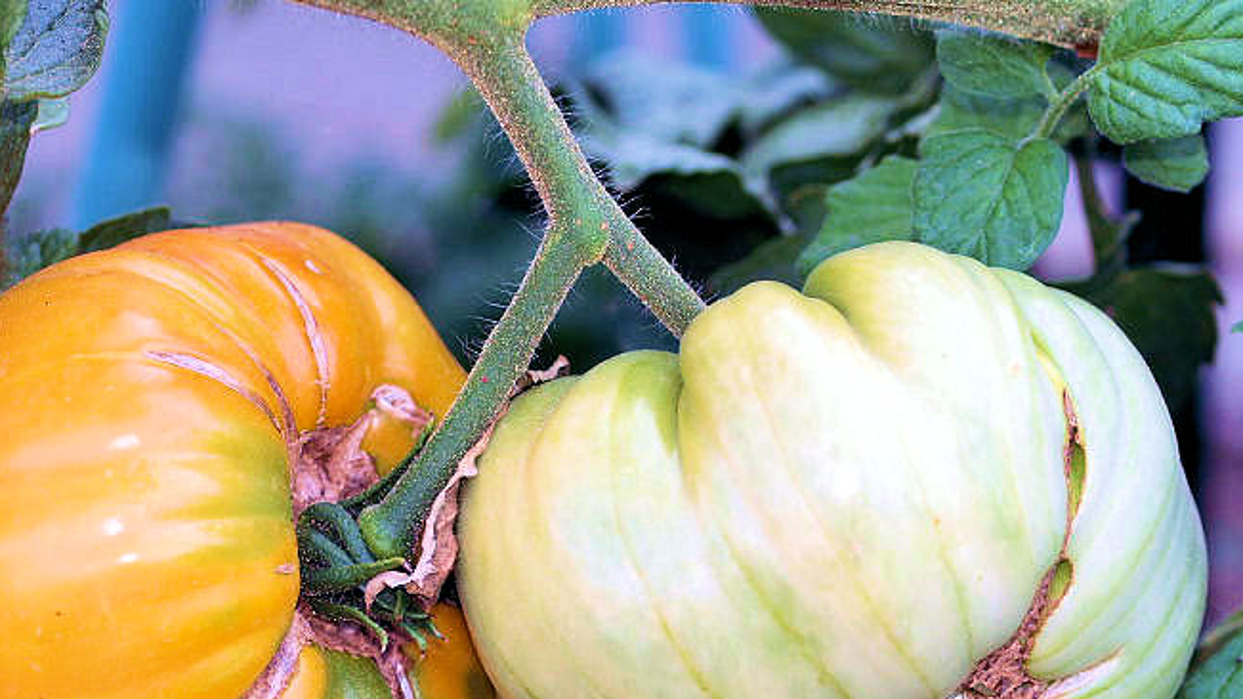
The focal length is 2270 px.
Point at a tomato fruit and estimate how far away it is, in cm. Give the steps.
Pixel: (837, 570)
Edge pixels: (482, 661), (1180, 484)
Apparent size = sqrt((1180 - 482)^2 + (661 - 484)^2) = 720 px
Real size ≈ 9.3 cm
Distance = focal length * real size / apparent size = 2270 * 9.3 / 720 = 29.3 cm
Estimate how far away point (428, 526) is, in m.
0.306
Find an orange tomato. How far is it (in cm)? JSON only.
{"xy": [172, 579], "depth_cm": 29.1}
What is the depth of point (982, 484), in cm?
28.3
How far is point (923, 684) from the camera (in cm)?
29.1
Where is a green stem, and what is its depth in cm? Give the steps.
Pixel: (478, 394)
Edge pixels: (379, 550), (577, 241)
Apparent size = sqrt((577 - 379)^2 + (550 - 241)^2) = 367 px
Real size ≈ 5.0 cm
Distance = focal length * real size / apparent size = 2270 * 5.0 / 367 = 30.9 cm
